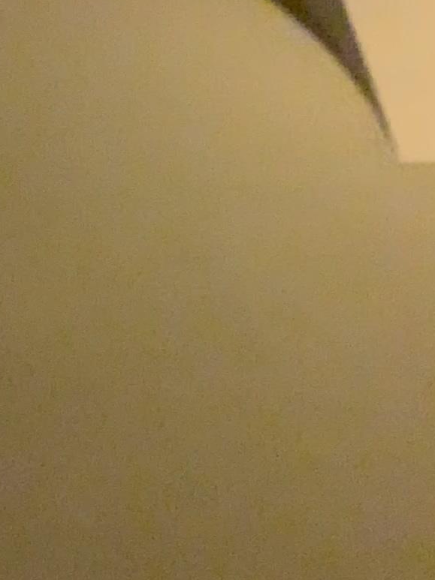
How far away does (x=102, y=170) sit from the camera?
2.77 m

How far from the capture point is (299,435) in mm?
2543

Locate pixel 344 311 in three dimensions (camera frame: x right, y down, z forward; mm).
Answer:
(282, 48, 2738)

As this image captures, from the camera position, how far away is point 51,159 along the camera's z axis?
2.75 meters

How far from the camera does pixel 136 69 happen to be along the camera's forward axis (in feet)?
9.71

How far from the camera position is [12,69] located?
286 cm

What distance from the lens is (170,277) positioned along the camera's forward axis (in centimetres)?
266

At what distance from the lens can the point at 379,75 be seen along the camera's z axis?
311 cm

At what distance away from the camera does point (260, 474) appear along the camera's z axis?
2472 millimetres

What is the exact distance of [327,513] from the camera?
247 centimetres
